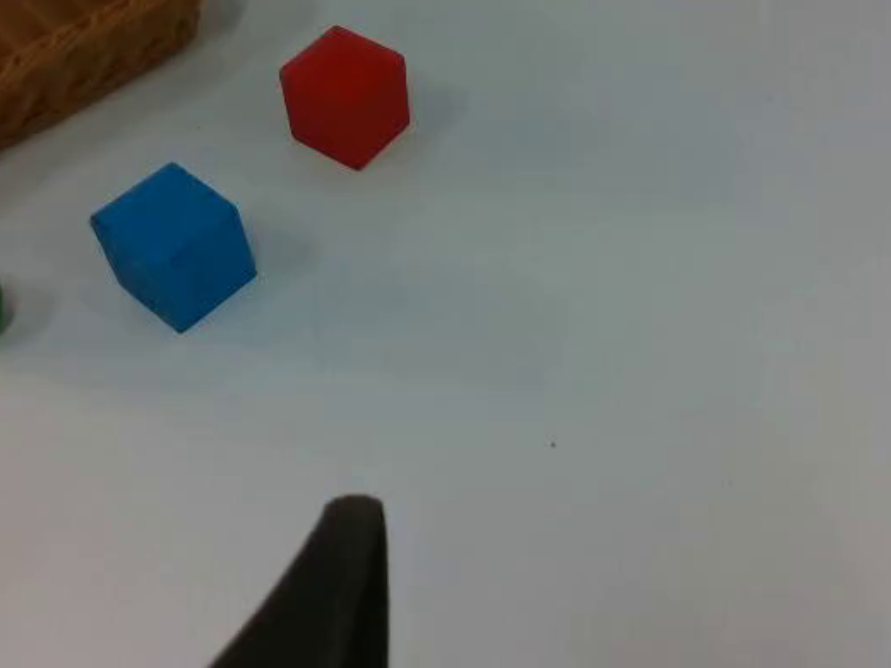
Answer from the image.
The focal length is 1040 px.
Q: Give the depth of the blue cube near (172, 238) relative to the camera. (Unit: cm) Format: JSON
A: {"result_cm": 47.2}
Q: Grasp planning: width of the red cube near (343, 86), in cm? Format: JSON
A: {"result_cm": 7.4}
